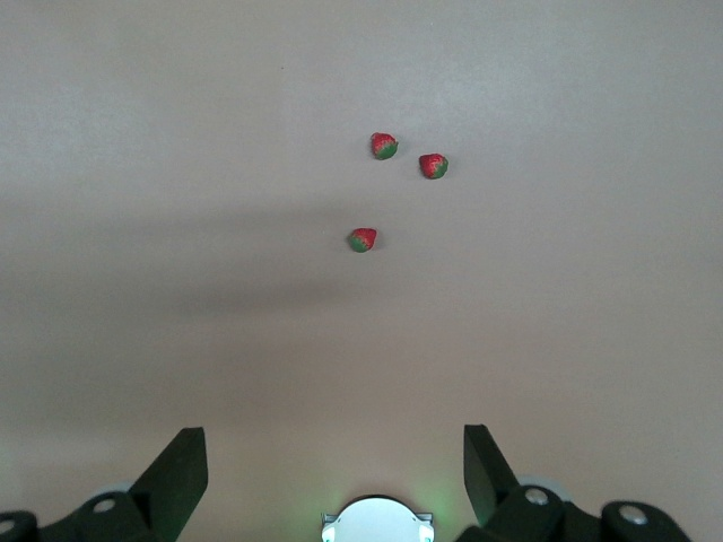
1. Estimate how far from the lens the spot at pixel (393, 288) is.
That's 0.630 m.
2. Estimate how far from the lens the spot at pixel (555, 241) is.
That's 0.599 m.
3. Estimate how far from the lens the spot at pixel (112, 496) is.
That's 0.108 m.
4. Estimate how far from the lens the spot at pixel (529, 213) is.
That's 0.590 m.
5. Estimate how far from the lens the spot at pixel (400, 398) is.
That's 0.681 m.
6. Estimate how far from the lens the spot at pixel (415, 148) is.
That's 0.573 m.
